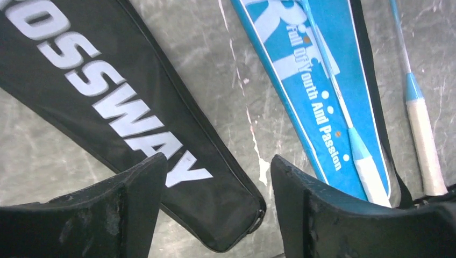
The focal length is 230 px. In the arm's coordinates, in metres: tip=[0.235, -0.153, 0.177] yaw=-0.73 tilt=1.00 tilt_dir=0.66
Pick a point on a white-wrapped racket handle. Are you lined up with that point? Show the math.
White-wrapped racket handle: pixel (434, 186)
Spot straight below the gripper: (191, 154)
Gap right in the picture ≈ 0.394 m
Gap up in the picture ≈ -0.050 m
Picture right, in the arm's axes = (cos(yaw), sin(yaw)) = (cos(-0.73), sin(-0.73)) = (0.745, -0.667)
Picture up, in the arm's axes = (-sin(yaw), cos(yaw)) = (0.667, 0.745)
Move = gap right × picture right + gap up × picture up = 0.394 × (0.745, -0.667) + (-0.050) × (0.667, 0.745) = (0.260, -0.300) m
Target = tip + move = (0.235, -0.153) + (0.260, -0.300) = (0.495, -0.453) m
Length of the move = √(0.260² + (-0.300)²) = 0.397 m
Lined up (within 0.02 m)? 0.397 ≥ 0.02, so no
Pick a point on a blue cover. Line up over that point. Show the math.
Blue cover: pixel (274, 21)
Spot straight below the gripper: (191, 154)
Gap right in the picture ≈ 0.113 m
Gap up in the picture ≈ 0.191 m
Picture right, in the arm's axes = (cos(yaw), sin(yaw)) = (cos(-0.73), sin(-0.73)) = (0.745, -0.667)
Picture up, in the arm's axes = (-sin(yaw), cos(yaw)) = (0.667, 0.745)
Move = gap right × picture right + gap up × picture up = 0.113 × (0.745, -0.667) + 0.191 × (0.667, 0.745) = (0.212, 0.067) m
Target = tip + move = (0.235, -0.153) + (0.212, 0.067) = (0.447, -0.086) m
Length of the move = √(0.212² + 0.067²) = 0.222 m
Lined up before the move (within 0.02 m)? 0.222 ≥ 0.02, so no
